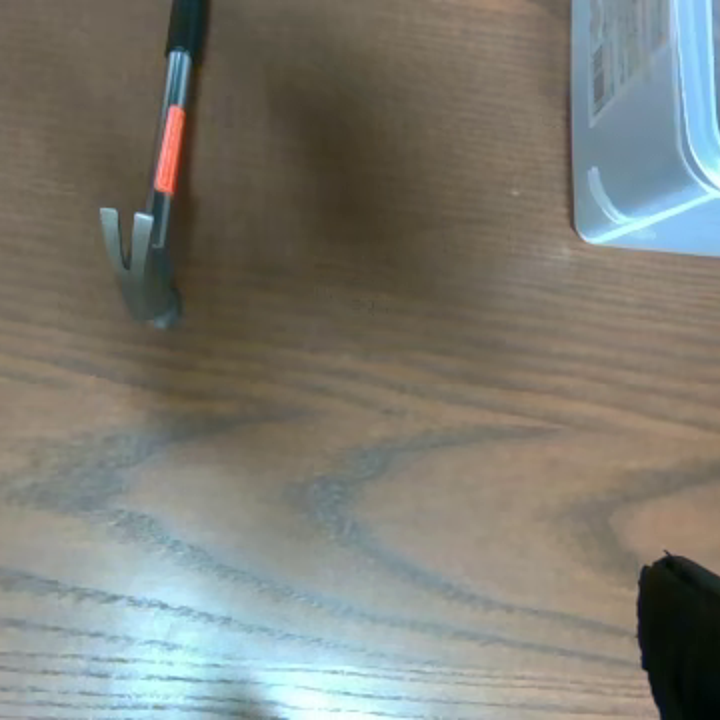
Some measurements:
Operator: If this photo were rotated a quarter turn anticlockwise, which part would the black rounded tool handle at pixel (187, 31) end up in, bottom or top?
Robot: bottom
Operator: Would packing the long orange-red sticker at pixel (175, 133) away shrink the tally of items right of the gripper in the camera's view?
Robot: no
